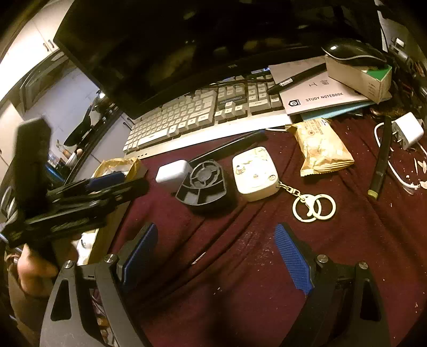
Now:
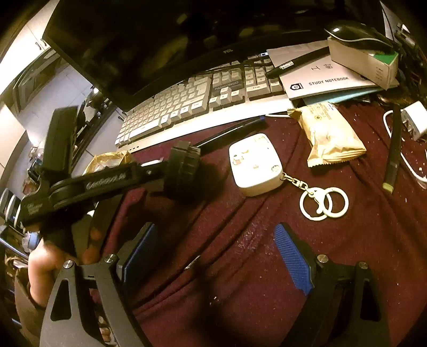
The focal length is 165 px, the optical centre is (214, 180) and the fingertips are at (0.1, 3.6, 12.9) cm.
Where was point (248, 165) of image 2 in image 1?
[249, 174]
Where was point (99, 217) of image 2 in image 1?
[108, 219]
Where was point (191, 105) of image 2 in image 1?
[198, 117]
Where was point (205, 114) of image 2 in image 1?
[210, 126]
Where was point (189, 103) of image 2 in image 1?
[195, 115]
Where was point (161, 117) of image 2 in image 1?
[169, 127]
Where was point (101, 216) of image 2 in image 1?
[110, 218]
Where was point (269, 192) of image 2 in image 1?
[267, 198]
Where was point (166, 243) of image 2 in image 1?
[174, 241]
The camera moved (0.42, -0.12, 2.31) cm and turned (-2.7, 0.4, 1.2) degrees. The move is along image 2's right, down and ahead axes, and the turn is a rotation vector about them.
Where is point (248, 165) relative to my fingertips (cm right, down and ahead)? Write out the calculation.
In image 1: (249, 174)
Lens distortion: small
With the camera's turn undone = (249, 174) rotated by (2.7, -0.4, -1.2) degrees = (248, 165)
Shift in x = 248 − 248 = 0 px, too small to triangulate
Depth ≈ 14.2 cm
Right of the camera = (x − centre x) × depth ÷ focal length = (248 − 214) × 14.2 ÷ 165 = 2.9 cm
Down from the camera = (y − centre y) × depth ÷ focal length = (165 − 180) × 14.2 ÷ 165 = -1.3 cm
Offset = (right, down, depth) − fingertips = (2.9, -1.3, 14.2) − (0.1, 3.6, 12.9) = (2.8, -4.9, 1.3) cm
If I closed now, would that point be between the fingertips? no
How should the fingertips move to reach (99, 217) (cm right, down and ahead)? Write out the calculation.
In image 1: (108, 219)
Lens distortion: too large to triangulate
Depth ≈ 20.1 cm
Right of the camera ≈ -17.5 cm
Down from the camera ≈ 5.7 cm
Offset = (right, down, depth) − fingertips = (-17.5, 5.7, 20.1) − (0.1, 3.6, 12.9) = (-17.6, 2.1, 7.2) cm
If I closed now, would that point be between the fingertips? no
